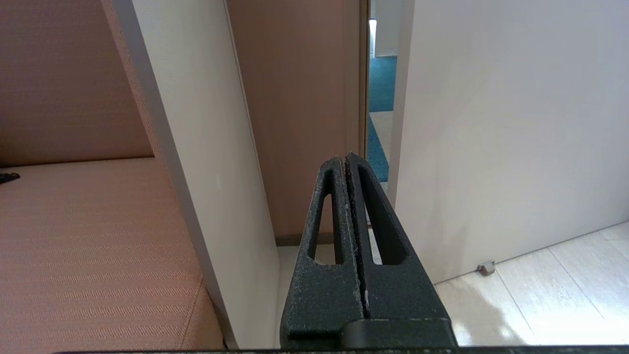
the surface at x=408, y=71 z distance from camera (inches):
22
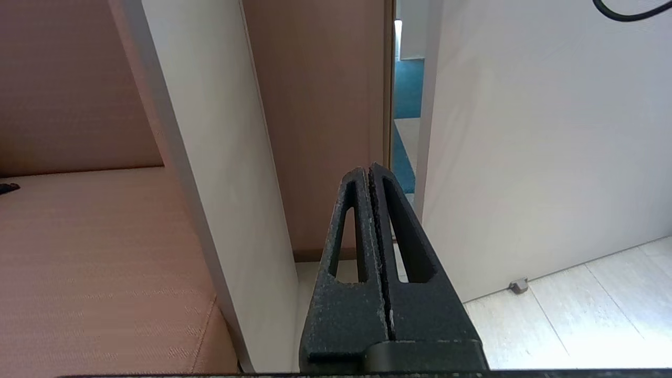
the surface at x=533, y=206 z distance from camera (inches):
31
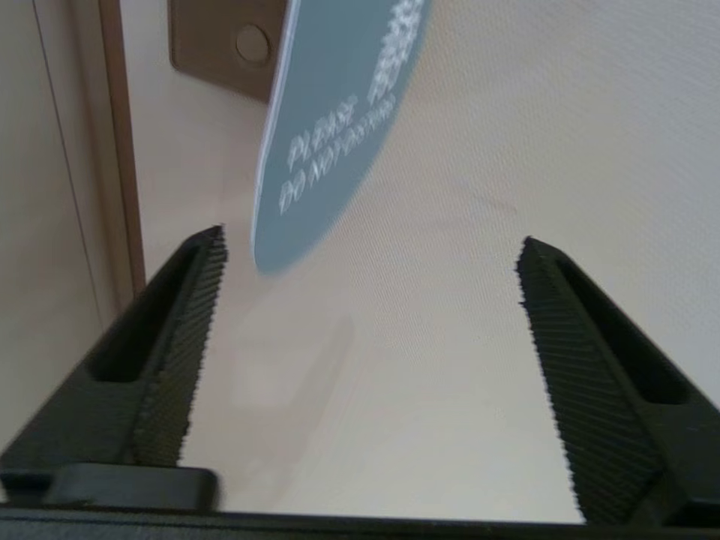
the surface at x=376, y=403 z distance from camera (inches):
12
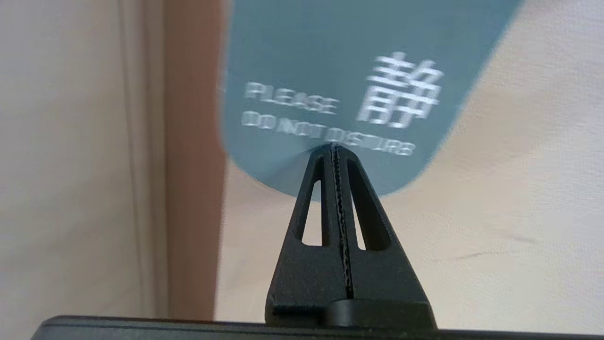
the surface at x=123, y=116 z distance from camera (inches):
19
